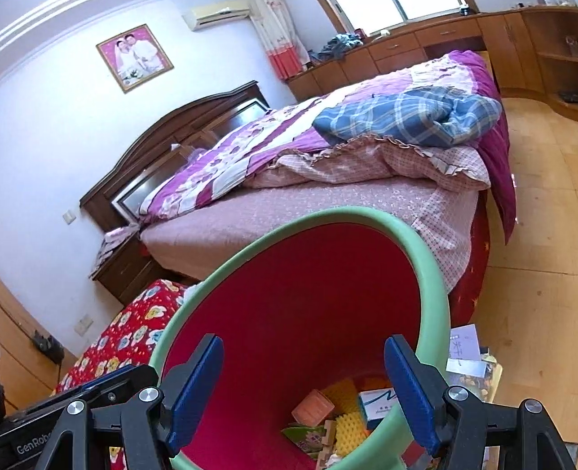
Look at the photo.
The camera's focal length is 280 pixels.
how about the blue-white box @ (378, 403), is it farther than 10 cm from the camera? yep
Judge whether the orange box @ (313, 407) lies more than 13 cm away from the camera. yep
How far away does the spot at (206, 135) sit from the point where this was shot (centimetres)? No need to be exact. 231
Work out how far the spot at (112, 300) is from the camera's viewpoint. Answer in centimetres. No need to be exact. 182
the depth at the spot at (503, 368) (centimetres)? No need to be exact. 46
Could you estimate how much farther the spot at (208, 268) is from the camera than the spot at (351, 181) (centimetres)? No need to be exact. 52
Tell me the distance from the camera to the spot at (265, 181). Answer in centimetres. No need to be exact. 87
